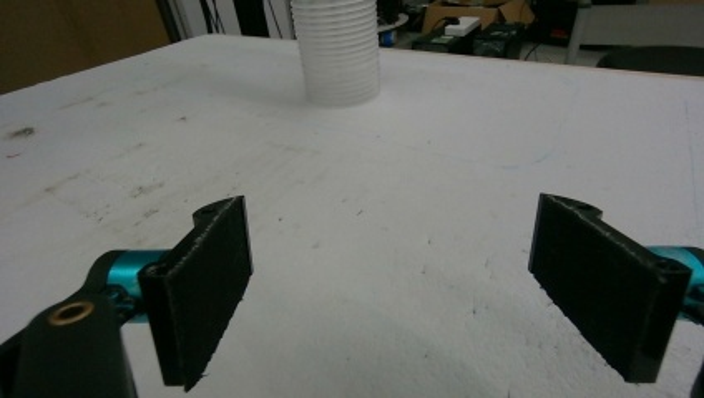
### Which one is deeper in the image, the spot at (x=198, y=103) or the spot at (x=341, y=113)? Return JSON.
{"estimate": "spot at (x=198, y=103)"}

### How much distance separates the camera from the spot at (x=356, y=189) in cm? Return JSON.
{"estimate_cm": 21.7}

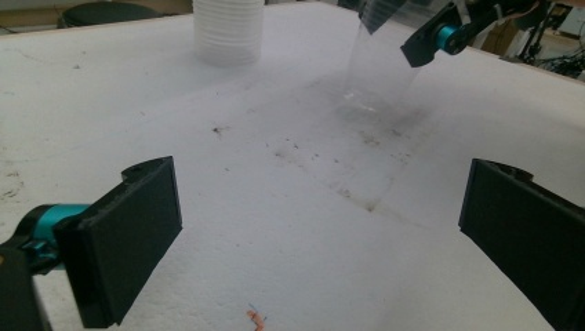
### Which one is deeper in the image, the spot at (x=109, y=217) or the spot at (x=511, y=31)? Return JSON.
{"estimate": "spot at (x=511, y=31)"}

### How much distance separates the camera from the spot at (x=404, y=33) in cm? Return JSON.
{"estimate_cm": 22.6}

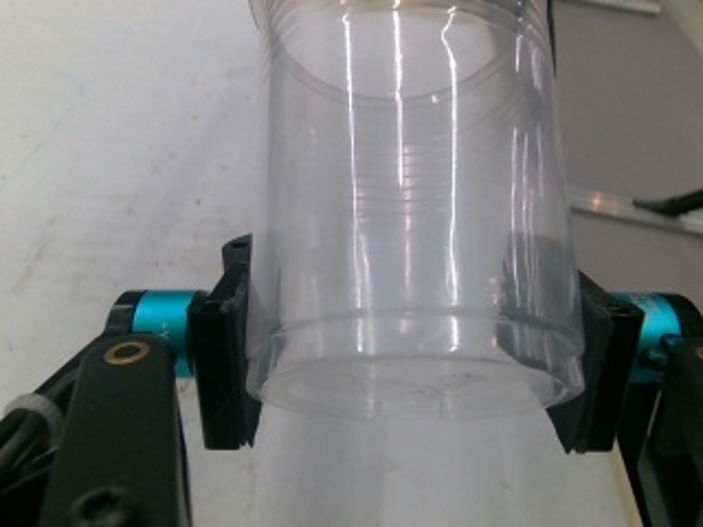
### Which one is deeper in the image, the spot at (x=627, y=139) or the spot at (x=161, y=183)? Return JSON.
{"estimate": "spot at (x=627, y=139)"}

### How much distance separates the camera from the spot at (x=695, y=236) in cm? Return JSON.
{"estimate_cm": 124.7}

